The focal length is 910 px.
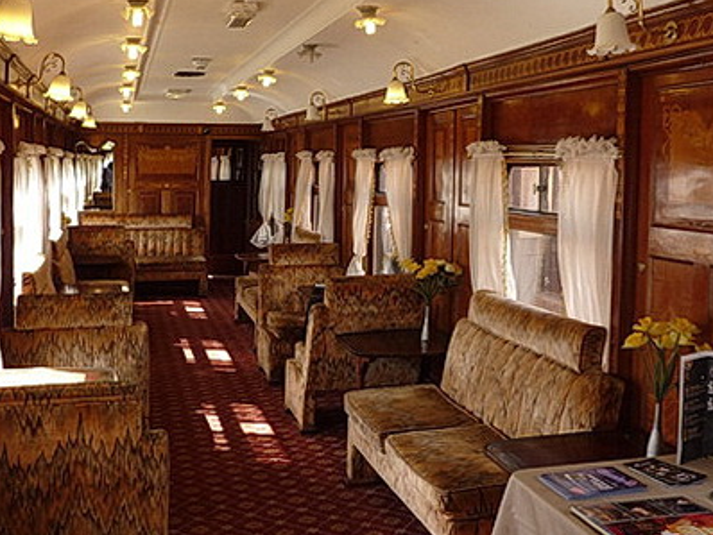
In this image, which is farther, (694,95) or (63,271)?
(63,271)

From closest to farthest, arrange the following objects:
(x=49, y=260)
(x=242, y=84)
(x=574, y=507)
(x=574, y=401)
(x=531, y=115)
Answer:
1. (x=574, y=507)
2. (x=574, y=401)
3. (x=531, y=115)
4. (x=49, y=260)
5. (x=242, y=84)

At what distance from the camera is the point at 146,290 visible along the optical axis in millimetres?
13125

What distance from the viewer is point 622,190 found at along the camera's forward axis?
15.5 feet

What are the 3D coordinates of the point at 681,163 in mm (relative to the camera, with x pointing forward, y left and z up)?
(4382, -1541, 493)

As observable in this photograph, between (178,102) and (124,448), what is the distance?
39.2 ft

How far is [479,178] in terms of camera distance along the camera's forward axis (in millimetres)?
6403

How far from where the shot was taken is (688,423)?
124 inches

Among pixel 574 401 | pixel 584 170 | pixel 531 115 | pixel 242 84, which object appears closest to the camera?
pixel 574 401

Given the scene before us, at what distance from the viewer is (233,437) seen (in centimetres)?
609

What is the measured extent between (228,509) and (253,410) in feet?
6.61

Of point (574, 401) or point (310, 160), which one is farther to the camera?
point (310, 160)

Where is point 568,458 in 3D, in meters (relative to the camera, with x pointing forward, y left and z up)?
(3.35, -0.77, -0.70)

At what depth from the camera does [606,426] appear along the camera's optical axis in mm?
3821

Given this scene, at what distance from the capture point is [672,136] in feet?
14.6

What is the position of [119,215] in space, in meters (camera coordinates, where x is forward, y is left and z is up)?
(13.68, 3.60, 0.79)

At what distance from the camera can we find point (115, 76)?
11160 mm

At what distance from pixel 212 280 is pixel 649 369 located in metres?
10.9

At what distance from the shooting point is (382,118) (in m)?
9.14

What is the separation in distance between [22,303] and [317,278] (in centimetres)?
310

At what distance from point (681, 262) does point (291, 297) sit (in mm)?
4297

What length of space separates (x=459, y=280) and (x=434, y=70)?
163cm

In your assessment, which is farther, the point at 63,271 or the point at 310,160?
the point at 310,160
